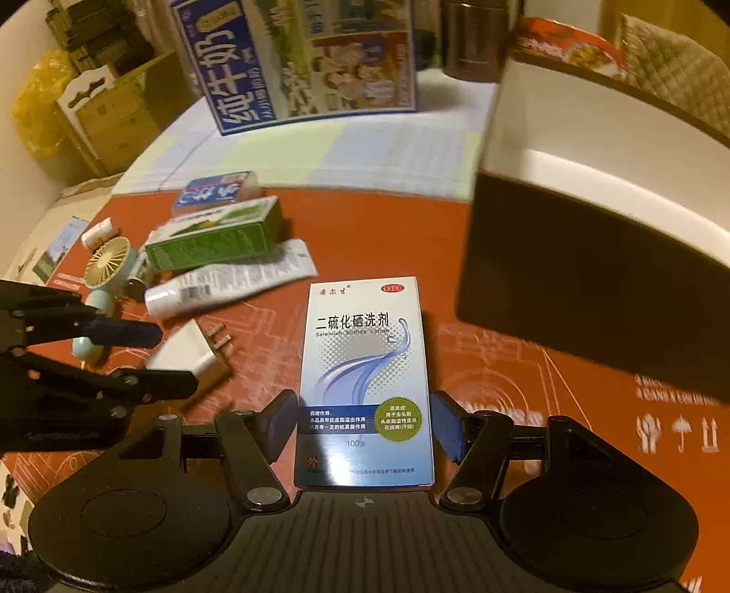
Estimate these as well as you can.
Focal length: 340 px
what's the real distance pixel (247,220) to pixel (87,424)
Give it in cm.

18.5 centimetres

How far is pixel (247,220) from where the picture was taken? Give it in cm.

24.0 centimetres

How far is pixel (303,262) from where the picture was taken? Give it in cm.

26.3 centimetres

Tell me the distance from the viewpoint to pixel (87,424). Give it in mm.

95 millimetres

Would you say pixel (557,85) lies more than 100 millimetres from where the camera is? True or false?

true

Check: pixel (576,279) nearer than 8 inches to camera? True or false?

true

